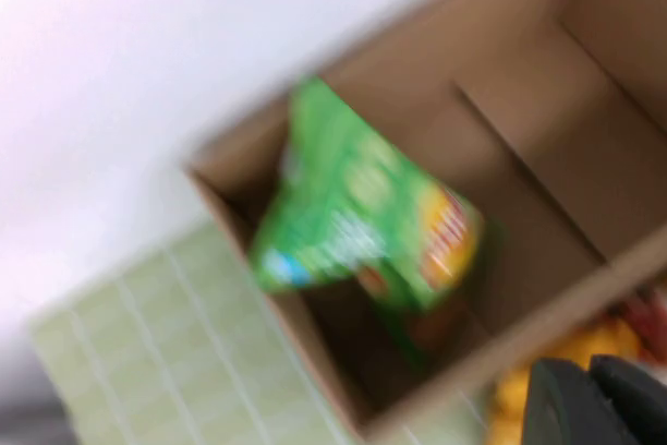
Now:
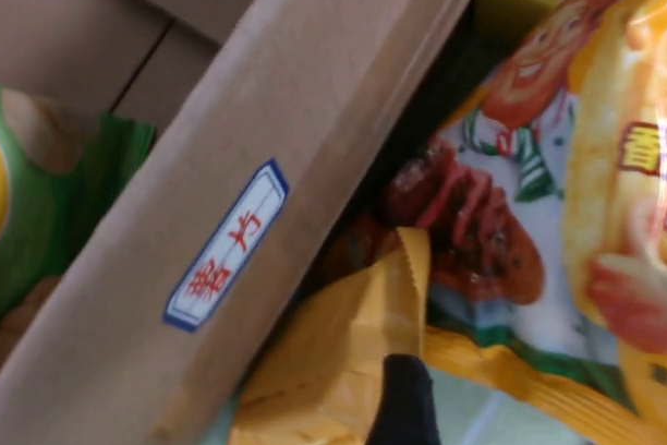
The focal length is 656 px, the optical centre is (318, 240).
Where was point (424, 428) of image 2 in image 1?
on the gripper
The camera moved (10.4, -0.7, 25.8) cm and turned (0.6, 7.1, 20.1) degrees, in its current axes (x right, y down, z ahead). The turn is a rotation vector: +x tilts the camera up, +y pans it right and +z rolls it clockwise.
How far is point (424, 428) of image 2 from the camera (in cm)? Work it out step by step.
In image 1: it moves with the camera, so can't triangulate
Depth ≈ 8.4 cm
